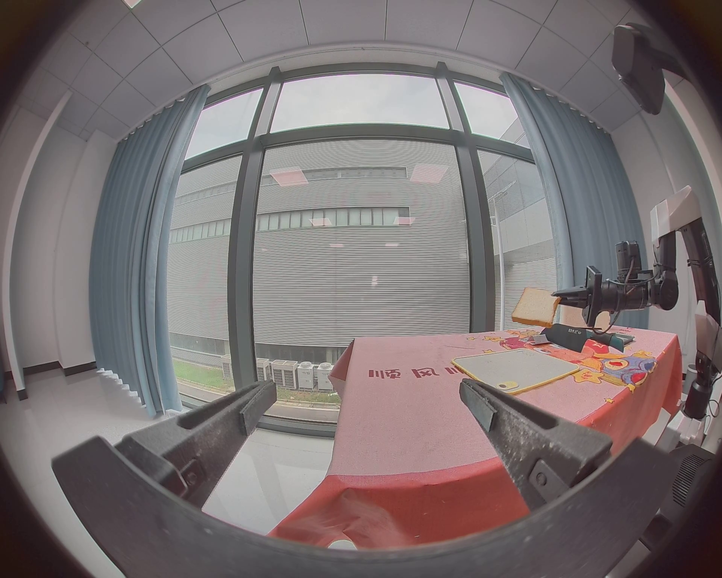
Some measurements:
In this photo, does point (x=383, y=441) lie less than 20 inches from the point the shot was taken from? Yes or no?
Yes
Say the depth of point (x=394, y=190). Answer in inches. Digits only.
46.0
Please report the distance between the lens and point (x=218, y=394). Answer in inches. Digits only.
44.5
